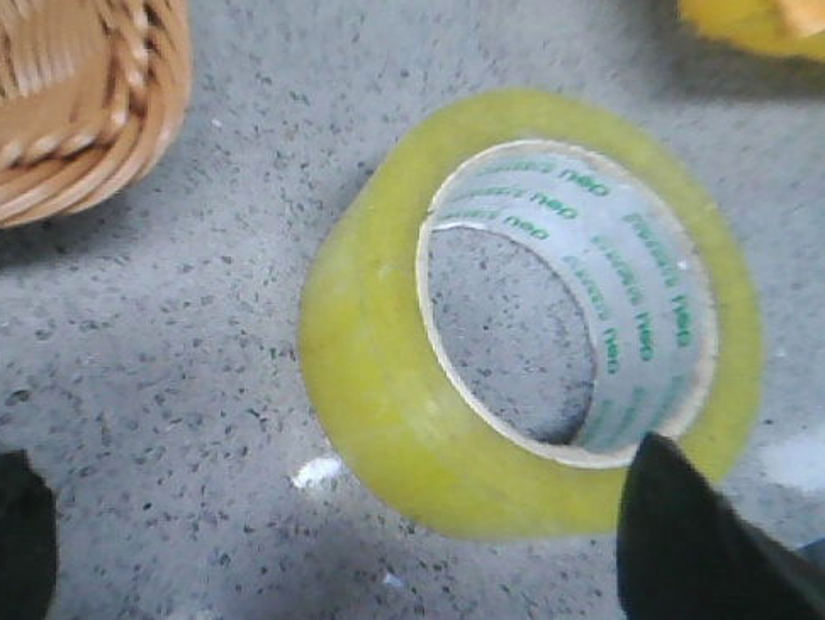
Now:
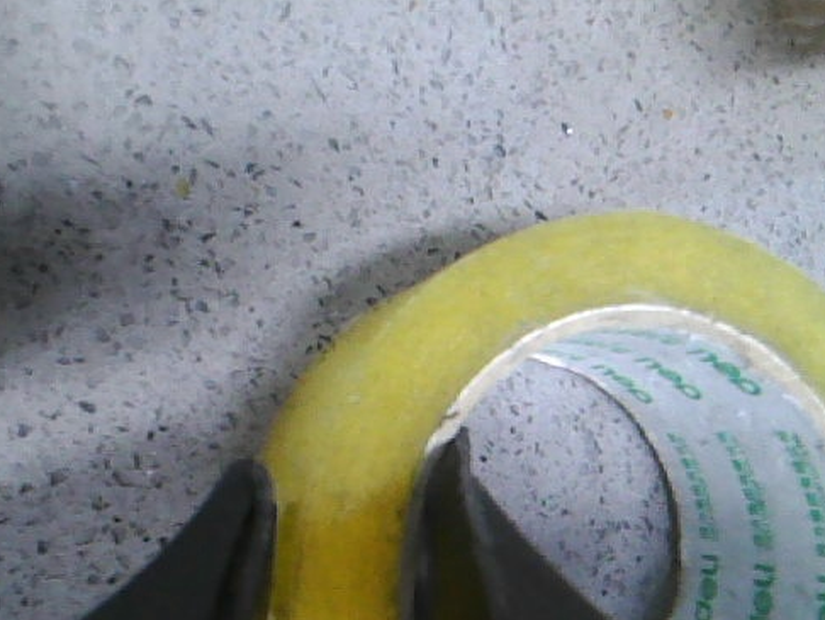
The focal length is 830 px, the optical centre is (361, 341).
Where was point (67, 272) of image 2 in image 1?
[216, 174]
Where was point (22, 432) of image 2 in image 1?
[186, 268]
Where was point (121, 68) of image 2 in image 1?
[252, 57]
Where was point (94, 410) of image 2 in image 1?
[231, 260]
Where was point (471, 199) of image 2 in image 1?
hidden
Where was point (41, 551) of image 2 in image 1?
[196, 343]
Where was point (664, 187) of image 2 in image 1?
hidden
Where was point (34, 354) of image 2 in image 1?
[195, 221]
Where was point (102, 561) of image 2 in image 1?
[234, 355]
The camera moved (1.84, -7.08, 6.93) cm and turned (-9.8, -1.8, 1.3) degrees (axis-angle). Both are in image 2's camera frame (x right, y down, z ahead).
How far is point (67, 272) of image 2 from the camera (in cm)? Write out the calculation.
Same point in image 1: (216, 174)
Lens distortion: small
Corrected for the turn = (216, 174) rotated by (9.8, 1.8, -1.3) degrees = (231, 24)
Shift in y = 24 - 272 = -248 px
Pixels from centre = 24 - 341 = -317 px
Depth = (focal length * move down - pixels from centre * move ahead) / shift = (830 * (-7.08) - (-317) * 6.93) / (-248) = (-5876.4 - (-2196.81)) / (-248) = -3679.59 / (-248) = 14.8 cm
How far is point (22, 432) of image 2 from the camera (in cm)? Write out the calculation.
Same point in image 1: (186, 268)
Lens distortion: small
Corrected for the turn = (186, 268) rotated by (9.8, 1.8, -1.3) degrees = (205, 126)
Shift in y = 126 - 432 = -306 px
Pixels from centre = 126 - 341 = -215 px
Depth = (focal length * move down - pixels from centre * move ahead) / shift = (830 * (-7.08) - (-215) * 6.93) / (-306) = (-5876.4 - (-1489.95)) / (-306) = -4386.45 / (-306) = 14.3 cm
